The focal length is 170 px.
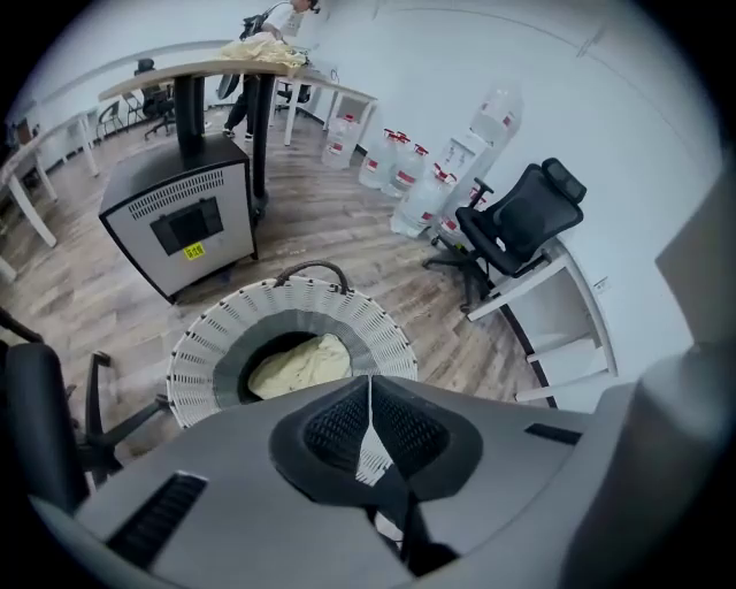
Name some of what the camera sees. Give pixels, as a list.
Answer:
- cloth [300, 364]
- basket [208, 346]

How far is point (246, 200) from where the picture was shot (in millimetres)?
495

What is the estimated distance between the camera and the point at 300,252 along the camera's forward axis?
0.944m

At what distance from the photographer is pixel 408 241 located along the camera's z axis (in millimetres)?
1374

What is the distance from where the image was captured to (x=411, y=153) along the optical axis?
4.667 feet

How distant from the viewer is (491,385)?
36.06 inches

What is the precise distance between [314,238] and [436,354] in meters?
1.002

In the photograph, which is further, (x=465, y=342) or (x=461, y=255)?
(x=461, y=255)

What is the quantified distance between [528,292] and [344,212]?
1680 mm

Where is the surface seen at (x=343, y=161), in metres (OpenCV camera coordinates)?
(-0.248, -1.342, 1.560)

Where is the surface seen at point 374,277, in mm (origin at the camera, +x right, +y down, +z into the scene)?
(44, -73, 1034)

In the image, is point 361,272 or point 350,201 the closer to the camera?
point 361,272

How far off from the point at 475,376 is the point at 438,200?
1.239 m

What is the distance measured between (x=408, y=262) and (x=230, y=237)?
42.13 inches

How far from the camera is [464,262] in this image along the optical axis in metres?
1.281

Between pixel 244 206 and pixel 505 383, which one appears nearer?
pixel 244 206

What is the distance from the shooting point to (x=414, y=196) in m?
1.190

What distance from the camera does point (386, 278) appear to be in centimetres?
106.5
